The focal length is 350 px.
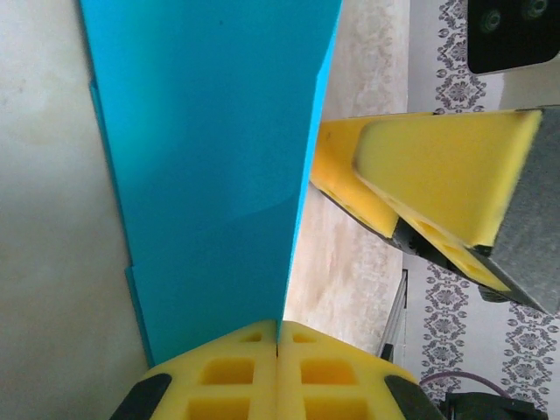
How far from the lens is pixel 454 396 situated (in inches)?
13.92

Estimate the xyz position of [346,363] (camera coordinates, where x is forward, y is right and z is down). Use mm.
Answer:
(71, 15, 31)

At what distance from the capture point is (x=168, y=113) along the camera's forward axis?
0.070 metres

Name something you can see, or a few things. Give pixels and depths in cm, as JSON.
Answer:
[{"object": "folded teal paper", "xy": [211, 175], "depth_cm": 7.4}]

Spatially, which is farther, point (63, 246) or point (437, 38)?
point (437, 38)

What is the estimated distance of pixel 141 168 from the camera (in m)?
0.072

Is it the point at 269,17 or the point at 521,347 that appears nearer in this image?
the point at 269,17

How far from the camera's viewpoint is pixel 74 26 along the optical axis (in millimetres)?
64

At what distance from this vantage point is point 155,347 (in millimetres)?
83

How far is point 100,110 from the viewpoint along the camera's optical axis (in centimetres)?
6.8

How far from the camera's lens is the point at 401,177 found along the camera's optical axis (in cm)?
8.8

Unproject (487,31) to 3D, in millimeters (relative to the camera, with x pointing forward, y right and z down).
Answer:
(144, 91, -77)

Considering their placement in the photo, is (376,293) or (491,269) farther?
(376,293)

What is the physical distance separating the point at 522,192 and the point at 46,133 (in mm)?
101

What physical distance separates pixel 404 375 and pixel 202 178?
56mm

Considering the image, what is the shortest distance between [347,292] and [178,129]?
0.214 meters

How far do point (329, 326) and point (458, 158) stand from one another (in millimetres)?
162

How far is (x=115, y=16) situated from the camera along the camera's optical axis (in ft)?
0.211
